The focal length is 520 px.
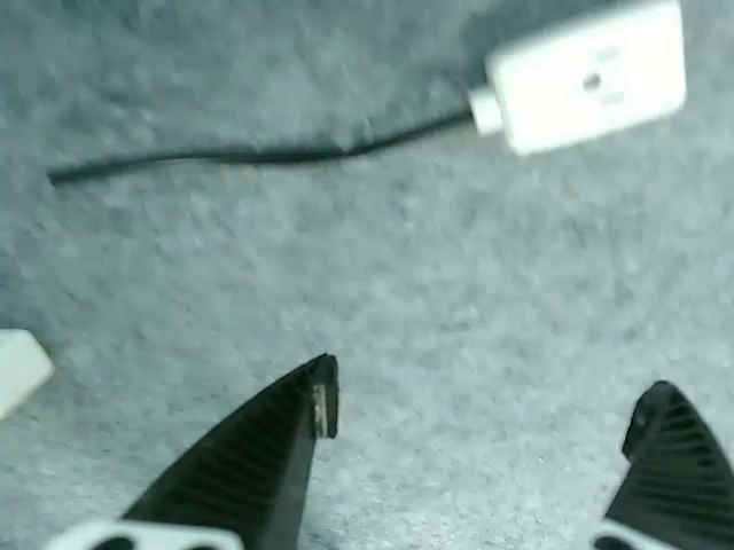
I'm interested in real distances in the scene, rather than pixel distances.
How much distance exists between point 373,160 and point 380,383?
0.302 feet

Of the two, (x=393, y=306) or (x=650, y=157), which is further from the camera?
(x=393, y=306)

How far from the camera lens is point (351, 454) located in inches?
9.05

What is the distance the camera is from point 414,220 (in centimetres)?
17.7

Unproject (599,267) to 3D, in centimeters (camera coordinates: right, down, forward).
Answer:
(7.8, -0.3, 18.4)

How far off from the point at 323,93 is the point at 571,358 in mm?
135

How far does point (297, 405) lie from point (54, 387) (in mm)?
160

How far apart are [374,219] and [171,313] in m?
0.09

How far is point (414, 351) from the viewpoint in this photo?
7.99 inches

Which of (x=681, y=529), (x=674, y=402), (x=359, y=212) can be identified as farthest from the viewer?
(x=359, y=212)

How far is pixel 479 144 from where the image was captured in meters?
0.17

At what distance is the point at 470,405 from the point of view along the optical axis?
216mm

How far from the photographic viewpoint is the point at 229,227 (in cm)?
18.0

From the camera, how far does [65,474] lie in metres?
0.24

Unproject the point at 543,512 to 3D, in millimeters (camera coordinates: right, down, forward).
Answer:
(78, 112, 246)

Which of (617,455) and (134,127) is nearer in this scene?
(134,127)

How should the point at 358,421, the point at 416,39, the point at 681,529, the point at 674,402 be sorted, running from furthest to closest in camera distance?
1. the point at 358,421
2. the point at 416,39
3. the point at 674,402
4. the point at 681,529

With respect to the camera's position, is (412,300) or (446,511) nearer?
(412,300)

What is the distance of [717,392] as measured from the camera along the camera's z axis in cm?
20.9

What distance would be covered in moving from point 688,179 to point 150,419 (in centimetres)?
22.6

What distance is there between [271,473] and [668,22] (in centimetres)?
14.1

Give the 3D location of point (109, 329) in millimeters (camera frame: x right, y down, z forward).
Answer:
(-104, 21, 201)

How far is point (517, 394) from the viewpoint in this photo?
8.36 inches
